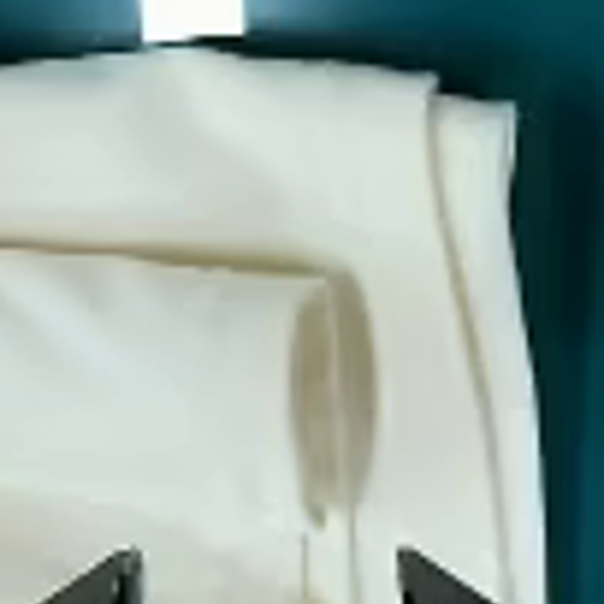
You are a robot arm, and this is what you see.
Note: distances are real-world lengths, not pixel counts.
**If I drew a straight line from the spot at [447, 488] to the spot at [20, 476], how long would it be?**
about 8.3 centimeters

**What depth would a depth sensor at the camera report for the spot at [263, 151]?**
about 22.7 centimeters

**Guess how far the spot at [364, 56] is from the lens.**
about 22.3 centimeters

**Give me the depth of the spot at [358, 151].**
about 22.0 centimeters

